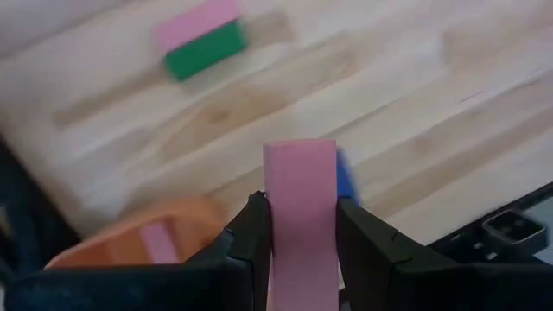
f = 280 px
Of the pink block at 300,160 and the green block at 221,43, the camera is closer to the pink block.
The Euclidean distance from the green block at 221,43 to the pink block at 300,160 measures 188mm.
Edge to edge, the green block at 221,43 spans 25mm.
The estimate for the length of the green block at 221,43 is 72mm.
